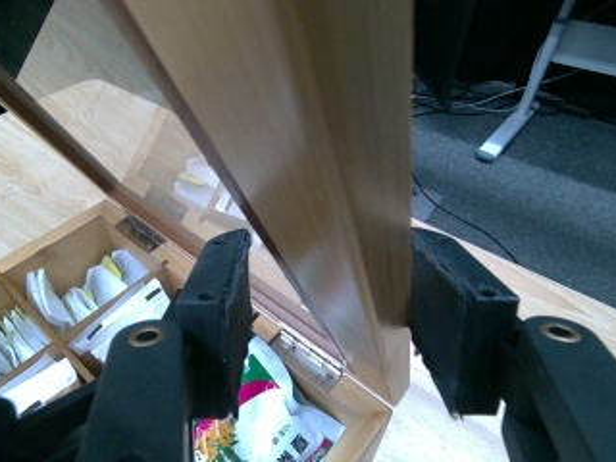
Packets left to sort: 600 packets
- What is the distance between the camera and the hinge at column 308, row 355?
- Estimated at 0.21 metres.
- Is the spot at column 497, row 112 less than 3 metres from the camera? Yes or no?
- Yes
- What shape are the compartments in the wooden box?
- The compartments are rectangular.
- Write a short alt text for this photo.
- A black robot gripper around the edge of the open, clear-paneled lid of a wooden box holding packets in compartments.
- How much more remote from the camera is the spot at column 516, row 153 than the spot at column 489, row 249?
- Depth difference is 0.34 metres.
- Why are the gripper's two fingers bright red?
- They aren't red; both gripper fingers are black.
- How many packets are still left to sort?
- 600 packets
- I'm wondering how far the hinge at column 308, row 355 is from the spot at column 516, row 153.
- Roughly 1.64 metres in a straight line.
